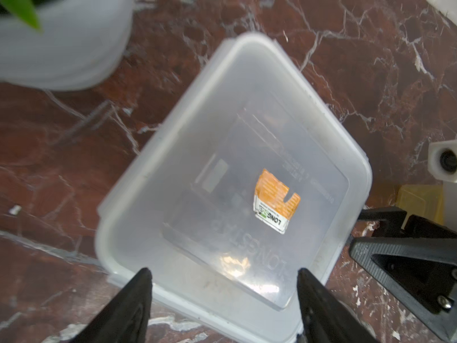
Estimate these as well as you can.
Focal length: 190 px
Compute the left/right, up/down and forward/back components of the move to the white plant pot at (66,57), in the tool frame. Shift 7.5 cm left, 9.2 cm up and 4.0 cm forward.
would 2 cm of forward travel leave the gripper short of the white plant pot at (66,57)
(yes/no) yes
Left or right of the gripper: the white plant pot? Left for the white plant pot.
